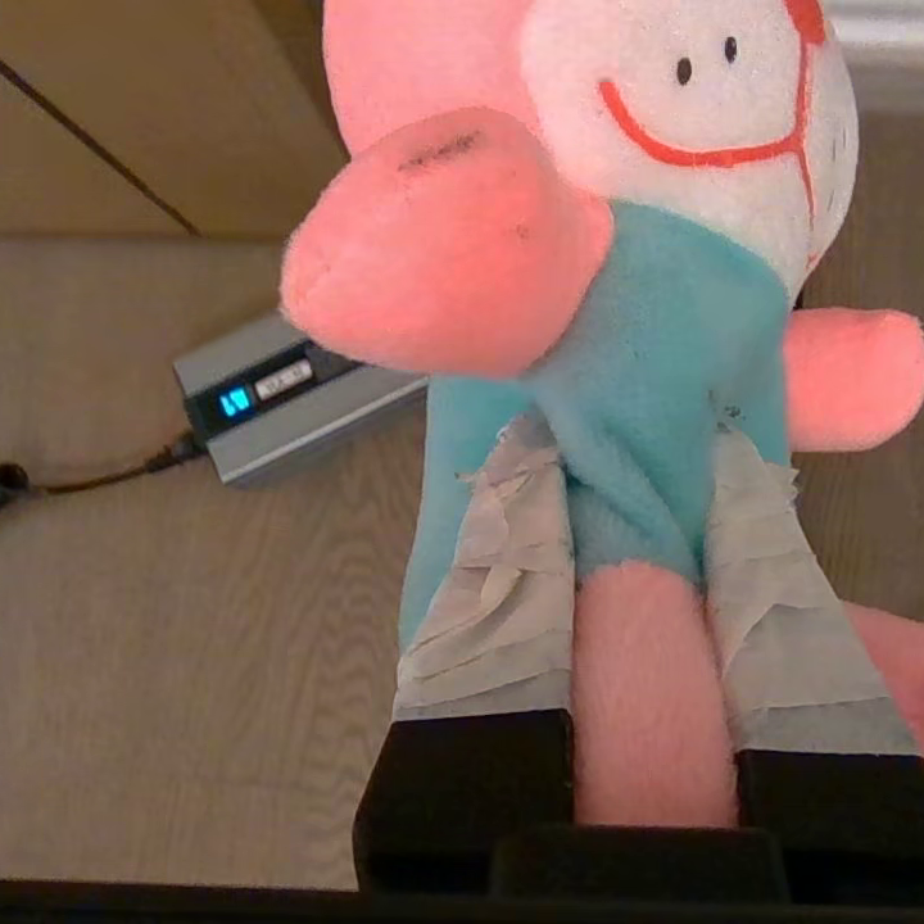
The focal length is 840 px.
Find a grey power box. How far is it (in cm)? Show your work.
Position in the image: (282, 395)
Edges: (265, 317), (331, 444)
Size in pixels = √((331 - 265)² + (444 - 317)²) = 143 px
Real size ≈ 10.6 cm
Distance from the camera = focal length · real size / size in pixels = 840 · 10.6 / 143 = 62.3 cm
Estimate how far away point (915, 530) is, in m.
0.62
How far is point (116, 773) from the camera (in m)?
0.64
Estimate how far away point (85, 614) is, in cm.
65.6
